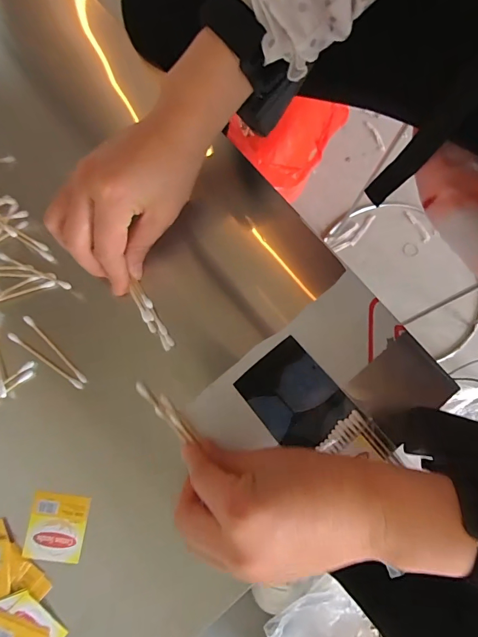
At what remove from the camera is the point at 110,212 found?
243 millimetres

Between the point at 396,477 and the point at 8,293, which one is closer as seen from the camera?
the point at 396,477

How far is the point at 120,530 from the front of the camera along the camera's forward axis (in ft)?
1.663

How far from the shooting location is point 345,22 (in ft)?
0.829

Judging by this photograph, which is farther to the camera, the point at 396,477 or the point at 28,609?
the point at 28,609

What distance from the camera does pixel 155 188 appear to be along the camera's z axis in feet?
0.830

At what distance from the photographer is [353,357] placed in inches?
11.80

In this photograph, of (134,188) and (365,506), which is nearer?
(365,506)

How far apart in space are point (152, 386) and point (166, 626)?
40.6 cm

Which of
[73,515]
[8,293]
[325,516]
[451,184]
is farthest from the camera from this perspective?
[451,184]

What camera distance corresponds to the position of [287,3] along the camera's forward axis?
8.84 inches

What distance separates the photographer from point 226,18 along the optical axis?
0.239 m

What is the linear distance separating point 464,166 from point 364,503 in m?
0.322

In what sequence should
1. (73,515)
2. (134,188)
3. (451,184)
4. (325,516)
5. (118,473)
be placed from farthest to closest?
(118,473), (451,184), (73,515), (134,188), (325,516)

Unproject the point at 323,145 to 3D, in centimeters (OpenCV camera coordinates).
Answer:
(13.8, -28.4, 62.9)

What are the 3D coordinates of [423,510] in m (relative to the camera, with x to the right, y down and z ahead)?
(0.097, 0.100, 0.200)

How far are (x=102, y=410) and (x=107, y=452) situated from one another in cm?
6.9

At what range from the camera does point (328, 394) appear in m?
0.293

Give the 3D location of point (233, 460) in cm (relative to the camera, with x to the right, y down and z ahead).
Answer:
(-0.3, 9.2, 24.7)

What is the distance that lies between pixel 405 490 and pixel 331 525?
4.4 cm

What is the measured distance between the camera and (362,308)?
310 millimetres

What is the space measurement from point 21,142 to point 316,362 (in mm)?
529

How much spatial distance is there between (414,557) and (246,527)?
3.61 inches
